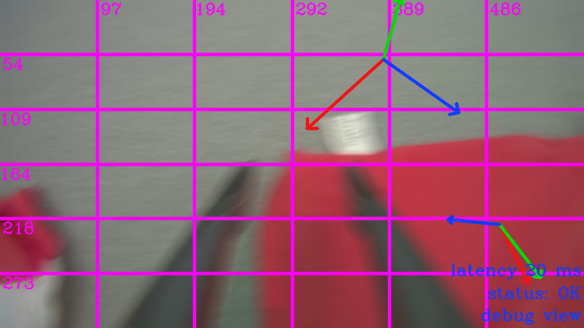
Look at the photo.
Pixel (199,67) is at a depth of 16 centimetres.
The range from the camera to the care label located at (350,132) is 15 centimetres.
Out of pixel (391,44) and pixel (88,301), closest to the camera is pixel (88,301).
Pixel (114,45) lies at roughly 17 centimetres from the camera.
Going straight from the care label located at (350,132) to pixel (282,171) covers 5 centimetres.
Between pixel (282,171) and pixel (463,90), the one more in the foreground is pixel (282,171).
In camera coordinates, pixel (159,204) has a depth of 13 centimetres.
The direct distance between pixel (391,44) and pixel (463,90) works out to 7 centimetres.
